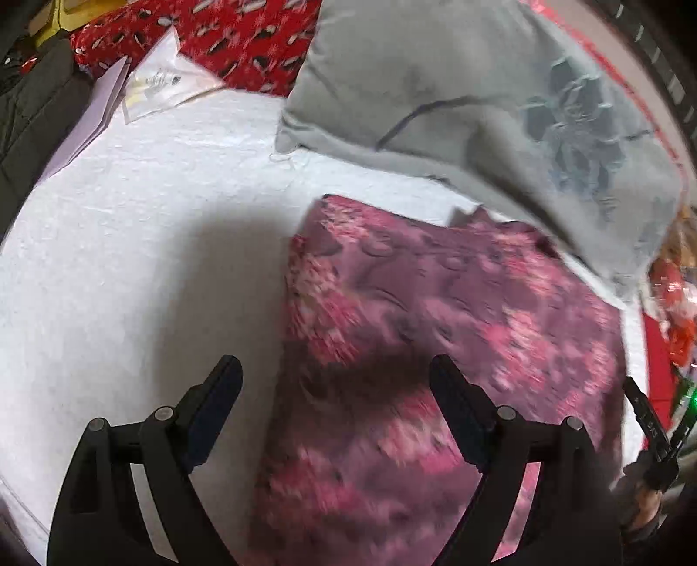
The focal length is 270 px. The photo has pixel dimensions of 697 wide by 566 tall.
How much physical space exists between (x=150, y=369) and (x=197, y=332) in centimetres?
3.9

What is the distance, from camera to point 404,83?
16.9 cm

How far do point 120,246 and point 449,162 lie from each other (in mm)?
295

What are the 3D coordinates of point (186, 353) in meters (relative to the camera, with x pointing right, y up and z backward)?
(-0.086, -0.038, -0.133)

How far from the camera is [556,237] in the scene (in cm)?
25.0

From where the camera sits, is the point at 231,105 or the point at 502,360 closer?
the point at 502,360

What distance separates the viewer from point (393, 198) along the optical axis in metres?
0.22

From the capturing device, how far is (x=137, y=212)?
0.17m

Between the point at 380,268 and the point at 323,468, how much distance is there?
0.387ft

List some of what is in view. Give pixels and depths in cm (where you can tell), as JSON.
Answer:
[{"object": "pink-and-purple patterned folded cloth", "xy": [435, 348]}, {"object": "white quilted bed", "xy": [130, 261], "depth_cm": 14.7}]

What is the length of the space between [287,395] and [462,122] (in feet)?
0.80

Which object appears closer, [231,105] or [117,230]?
[117,230]

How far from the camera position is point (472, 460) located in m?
0.06

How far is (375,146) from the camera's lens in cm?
22.5

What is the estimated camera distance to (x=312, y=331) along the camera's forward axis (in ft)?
0.46

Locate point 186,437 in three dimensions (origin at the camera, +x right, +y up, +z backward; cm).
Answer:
(-4.4, -4.5, -6.1)

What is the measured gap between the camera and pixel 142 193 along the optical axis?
0.570 feet

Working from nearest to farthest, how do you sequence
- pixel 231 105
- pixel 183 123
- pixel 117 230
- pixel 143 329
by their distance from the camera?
pixel 143 329, pixel 117 230, pixel 183 123, pixel 231 105
